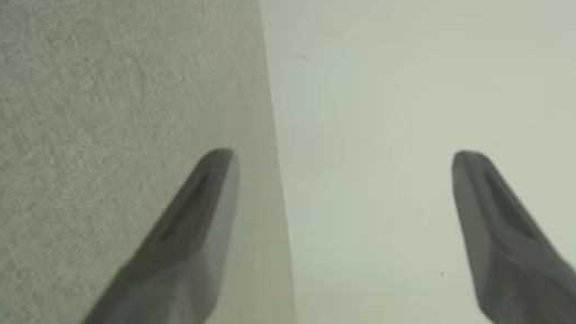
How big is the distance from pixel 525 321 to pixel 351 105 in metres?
0.56

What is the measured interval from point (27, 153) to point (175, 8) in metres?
0.12

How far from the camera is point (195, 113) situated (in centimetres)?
27.7

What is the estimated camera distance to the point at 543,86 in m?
0.57

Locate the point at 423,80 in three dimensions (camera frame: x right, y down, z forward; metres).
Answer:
(0.156, -0.095, 0.598)

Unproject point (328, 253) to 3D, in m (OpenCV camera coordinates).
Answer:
(0.055, 0.121, 0.708)

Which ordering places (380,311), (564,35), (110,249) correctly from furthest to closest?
(380,311)
(564,35)
(110,249)

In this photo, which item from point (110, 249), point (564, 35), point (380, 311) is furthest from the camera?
point (380, 311)

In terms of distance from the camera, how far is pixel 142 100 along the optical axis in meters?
0.22

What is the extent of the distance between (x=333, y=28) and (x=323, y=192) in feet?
0.67

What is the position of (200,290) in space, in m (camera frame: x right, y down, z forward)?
(-0.014, 0.020, 0.086)

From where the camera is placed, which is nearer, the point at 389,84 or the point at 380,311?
the point at 389,84

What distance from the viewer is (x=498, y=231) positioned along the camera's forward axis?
3.26 inches

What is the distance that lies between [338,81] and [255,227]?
0.815 ft

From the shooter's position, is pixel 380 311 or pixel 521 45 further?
pixel 380 311

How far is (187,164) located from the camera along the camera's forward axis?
268 millimetres

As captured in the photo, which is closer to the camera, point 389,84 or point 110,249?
point 110,249

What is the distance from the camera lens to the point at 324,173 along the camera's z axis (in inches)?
25.82

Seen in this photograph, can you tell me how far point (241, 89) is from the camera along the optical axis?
0.36 meters

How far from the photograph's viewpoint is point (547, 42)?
554mm

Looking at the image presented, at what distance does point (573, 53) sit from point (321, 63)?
10.90 inches

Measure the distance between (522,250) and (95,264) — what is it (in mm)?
163

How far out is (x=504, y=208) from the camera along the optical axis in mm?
88
